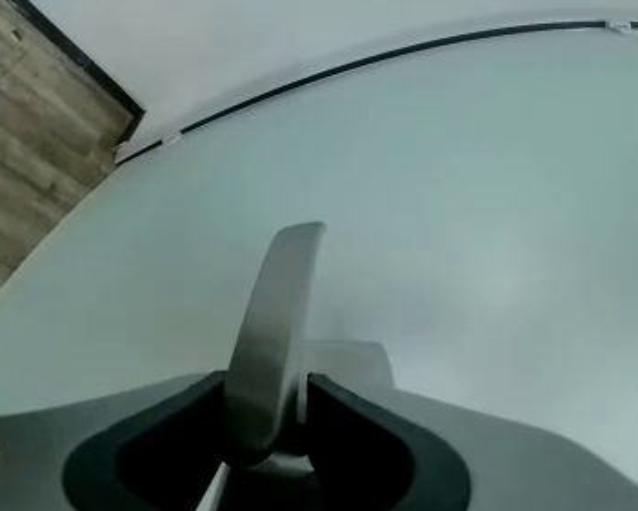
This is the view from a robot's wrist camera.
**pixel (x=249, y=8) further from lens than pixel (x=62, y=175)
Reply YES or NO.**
NO

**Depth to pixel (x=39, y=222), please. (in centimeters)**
58.7

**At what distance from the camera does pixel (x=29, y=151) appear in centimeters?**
53.7

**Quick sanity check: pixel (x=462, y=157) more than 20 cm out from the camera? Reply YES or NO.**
YES

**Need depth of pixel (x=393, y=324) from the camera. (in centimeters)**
32.8

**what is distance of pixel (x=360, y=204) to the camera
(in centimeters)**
42.0

